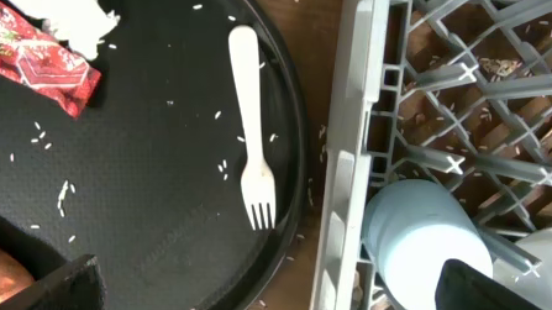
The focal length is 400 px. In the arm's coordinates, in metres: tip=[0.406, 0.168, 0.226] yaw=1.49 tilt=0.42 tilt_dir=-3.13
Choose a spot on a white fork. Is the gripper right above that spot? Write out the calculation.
White fork: at (258, 188)
Spot straight below the gripper: (277, 171)
Offset right in the picture ≈ -0.014 m
Offset up in the picture ≈ -0.012 m
Picture right, in the arm's axes = (cos(yaw), sin(yaw)) = (cos(1.49), sin(1.49)) = (0.081, 0.997)
Picture up, in the arm's axes = (-sin(yaw), cos(yaw)) = (-0.997, 0.081)
Move = offset right * picture right + offset up * picture up = -0.014 * (0.081, 0.997) + (-0.012) * (-0.997, 0.081) = (0.011, -0.015) m
New position = tip + move = (0.406, 0.168) + (0.011, -0.015) = (0.417, 0.153) m
Distance to move = sqrt(0.011^2 + (-0.015)^2) = 0.019 m
Lined up (within 0.02 m)? 0.019 < 0.02, so yes
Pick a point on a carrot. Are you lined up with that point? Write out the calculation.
Carrot: at (3, 278)
Spot straight below the gripper: (277, 171)
Offset right in the picture ≈ -0.213 m
Offset up in the picture ≈ -0.084 m
Picture right, in the arm's axes = (cos(yaw), sin(yaw)) = (cos(1.49), sin(1.49)) = (0.081, 0.997)
Picture up, in the arm's axes = (-sin(yaw), cos(yaw)) = (-0.997, 0.081)
Move = offset right * picture right + offset up * picture up = -0.213 * (0.081, 0.997) + (-0.084) * (-0.997, 0.081) = (0.066, -0.219) m
New position = tip + move = (0.406, 0.168) + (0.066, -0.219) = (0.472, -0.051) m
Distance to move = sqrt(0.066^2 + (-0.219)^2) = 0.229 m
Lined up (within 0.02 m)? 0.229 >= 0.02, so no
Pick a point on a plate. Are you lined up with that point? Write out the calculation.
Plate: at (153, 208)
Spot straight below the gripper: (277, 171)
Offset right in the picture ≈ -0.101 m
Offset up in the picture ≈ -0.032 m
Picture right, in the arm's axes = (cos(yaw), sin(yaw)) = (cos(1.49), sin(1.49)) = (0.081, 0.997)
Picture up, in the arm's axes = (-sin(yaw), cos(yaw)) = (-0.997, 0.081)
Move = offset right * picture right + offset up * picture up = -0.101 * (0.081, 0.997) + (-0.032) * (-0.997, 0.081) = (0.024, -0.103) m
New position = tip + move = (0.406, 0.168) + (0.024, -0.103) = (0.430, 0.065) m
Distance to move = sqrt(0.024^2 + (-0.103)^2) = 0.106 m
Lined up (within 0.02 m)? 0.106 >= 0.02, so no
